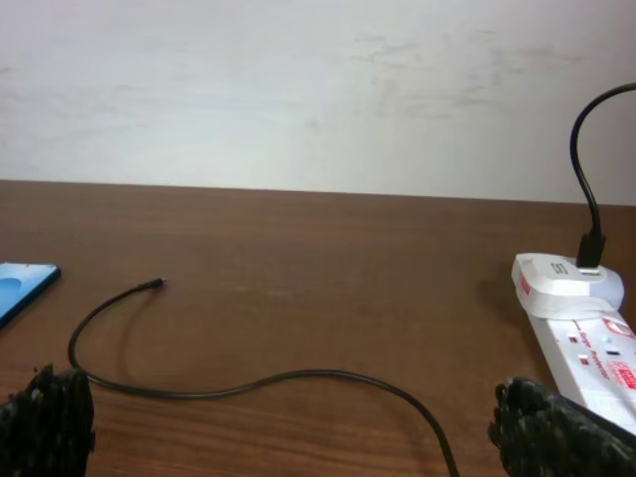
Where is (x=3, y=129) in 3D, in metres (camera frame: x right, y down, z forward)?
(-0.494, -0.171, 0.648)

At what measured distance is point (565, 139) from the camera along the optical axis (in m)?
0.562

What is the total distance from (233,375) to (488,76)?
0.461 meters

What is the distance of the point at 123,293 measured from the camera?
1.358ft

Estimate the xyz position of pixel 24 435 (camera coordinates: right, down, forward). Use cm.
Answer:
(-5.0, 3.4, 7.1)

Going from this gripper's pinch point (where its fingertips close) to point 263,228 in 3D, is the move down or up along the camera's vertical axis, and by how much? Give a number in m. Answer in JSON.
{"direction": "up", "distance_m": 0.047}

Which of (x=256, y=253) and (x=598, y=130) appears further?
(x=598, y=130)

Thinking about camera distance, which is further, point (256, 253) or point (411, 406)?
point (256, 253)

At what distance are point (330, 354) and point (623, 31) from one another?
495 mm

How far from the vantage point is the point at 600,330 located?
32.7cm

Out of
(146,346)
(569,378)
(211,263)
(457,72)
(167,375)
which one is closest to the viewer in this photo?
(569,378)

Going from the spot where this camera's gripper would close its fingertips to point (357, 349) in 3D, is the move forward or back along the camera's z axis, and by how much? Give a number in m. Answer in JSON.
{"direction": "forward", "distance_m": 0.255}

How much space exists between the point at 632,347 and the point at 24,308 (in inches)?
20.08

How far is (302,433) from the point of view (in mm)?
281

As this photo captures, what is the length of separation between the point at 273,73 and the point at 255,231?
212 mm

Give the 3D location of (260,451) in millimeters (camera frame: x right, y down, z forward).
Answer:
(-37, 134, 270)

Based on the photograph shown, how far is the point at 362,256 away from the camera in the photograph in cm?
47.8

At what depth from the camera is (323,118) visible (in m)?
0.585

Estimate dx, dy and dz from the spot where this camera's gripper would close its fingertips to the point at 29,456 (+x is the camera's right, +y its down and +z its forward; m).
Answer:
(-0.047, 0.004, -0.021)

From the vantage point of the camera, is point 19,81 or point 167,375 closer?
point 167,375

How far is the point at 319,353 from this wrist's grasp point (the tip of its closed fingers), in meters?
0.258

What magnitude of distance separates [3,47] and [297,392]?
0.640 meters

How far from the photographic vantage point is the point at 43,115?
62.9 cm

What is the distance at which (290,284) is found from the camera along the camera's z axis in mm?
431

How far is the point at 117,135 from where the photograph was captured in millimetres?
632

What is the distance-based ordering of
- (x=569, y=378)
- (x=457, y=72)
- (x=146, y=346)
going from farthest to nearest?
1. (x=457, y=72)
2. (x=146, y=346)
3. (x=569, y=378)

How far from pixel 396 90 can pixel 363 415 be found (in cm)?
41.3
